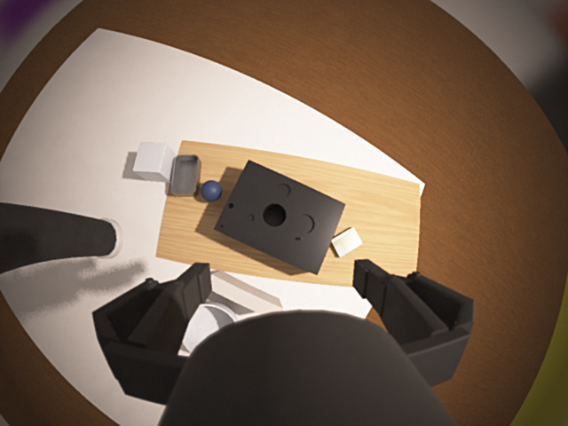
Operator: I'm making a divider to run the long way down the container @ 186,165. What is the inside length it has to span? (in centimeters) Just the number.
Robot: 7.7
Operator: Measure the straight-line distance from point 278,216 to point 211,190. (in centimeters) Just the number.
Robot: 14.0
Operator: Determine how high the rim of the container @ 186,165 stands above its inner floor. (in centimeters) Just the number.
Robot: 2.3
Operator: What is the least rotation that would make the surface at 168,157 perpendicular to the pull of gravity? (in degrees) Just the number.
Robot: 90
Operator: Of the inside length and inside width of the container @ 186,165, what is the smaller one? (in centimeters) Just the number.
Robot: 4.8
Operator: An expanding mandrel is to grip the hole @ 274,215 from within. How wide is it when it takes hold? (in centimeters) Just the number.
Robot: 4.1
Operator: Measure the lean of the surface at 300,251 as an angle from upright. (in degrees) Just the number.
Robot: 90
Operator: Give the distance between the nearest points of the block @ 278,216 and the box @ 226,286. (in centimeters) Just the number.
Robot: 6.7
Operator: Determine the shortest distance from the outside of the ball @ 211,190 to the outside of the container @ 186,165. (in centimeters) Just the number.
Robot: 0.9
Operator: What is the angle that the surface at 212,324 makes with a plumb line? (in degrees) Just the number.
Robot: 90
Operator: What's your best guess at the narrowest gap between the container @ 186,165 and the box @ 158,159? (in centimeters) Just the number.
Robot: 0.6
